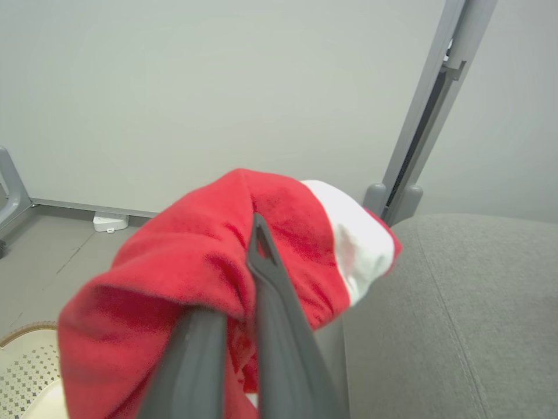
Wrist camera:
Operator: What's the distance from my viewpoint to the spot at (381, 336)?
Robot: approx. 34.7cm
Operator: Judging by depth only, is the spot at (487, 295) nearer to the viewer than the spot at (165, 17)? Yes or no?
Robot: yes
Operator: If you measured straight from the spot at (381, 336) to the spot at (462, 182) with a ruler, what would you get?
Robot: approx. 47.3cm
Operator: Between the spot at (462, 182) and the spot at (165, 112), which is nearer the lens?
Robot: the spot at (165, 112)
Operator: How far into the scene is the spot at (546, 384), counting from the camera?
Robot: approx. 22.1cm
